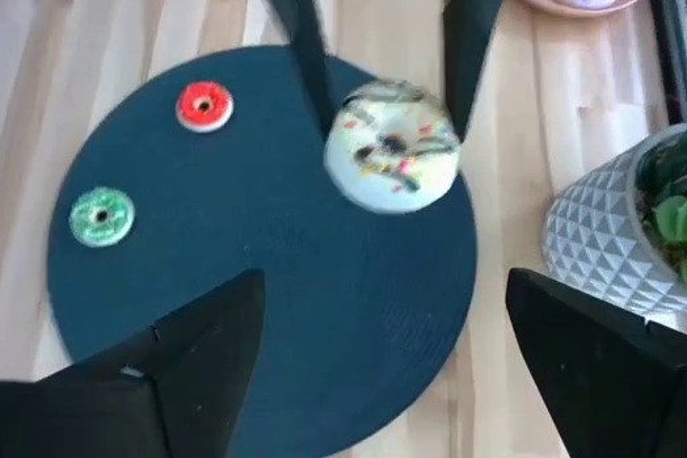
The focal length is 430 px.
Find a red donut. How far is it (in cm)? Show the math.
Position in the image: (205, 103)
Edge pixels: (177, 106), (232, 106)
Span in the image = 232 - 177 = 55 px
Actual span ≈ 5.0 cm
Depth = focal length · actual span / span in the image = 430 · 5.0 / 55 = 39.1 cm
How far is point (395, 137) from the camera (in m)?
0.149
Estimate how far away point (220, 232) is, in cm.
38.3
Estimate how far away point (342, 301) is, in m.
0.374
